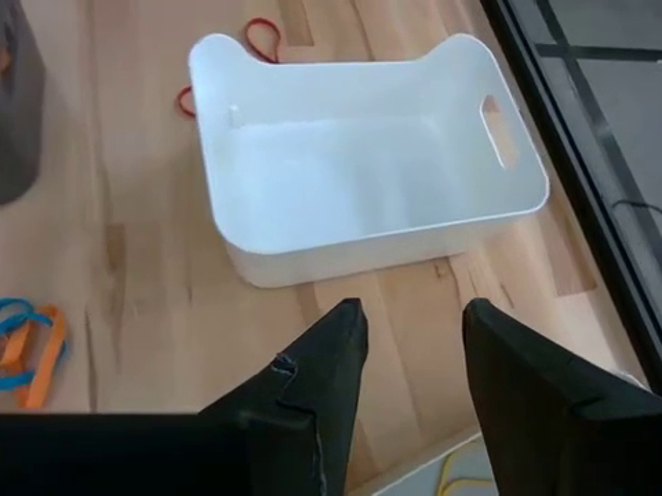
(1) Is 140 millimeters of forward travel too little to carry the fingertips to the point where they line up with the white basket at x=360, y=179? Answer yes or no.
Solution: yes
(2) Hey, are your fingertips off to the left of the white basket at x=360, y=179? Answer yes or no.
Solution: no
